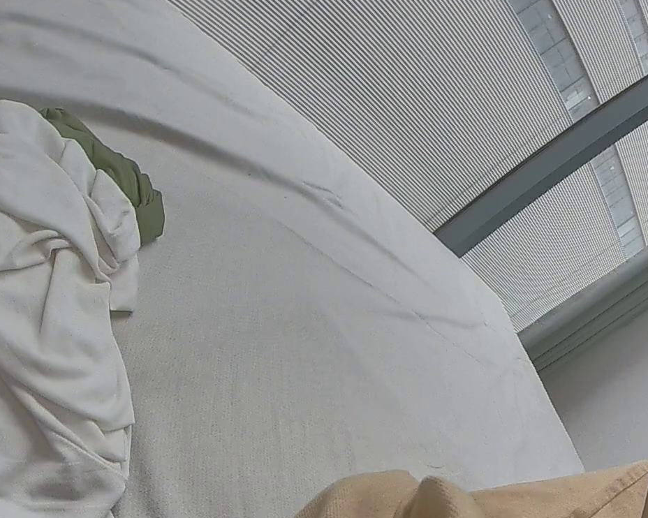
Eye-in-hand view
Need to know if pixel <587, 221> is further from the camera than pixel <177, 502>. Yes
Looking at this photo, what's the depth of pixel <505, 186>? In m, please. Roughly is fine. 1.36
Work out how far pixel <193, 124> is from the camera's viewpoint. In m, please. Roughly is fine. 0.54
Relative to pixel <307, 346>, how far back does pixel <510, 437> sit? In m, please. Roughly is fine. 0.18
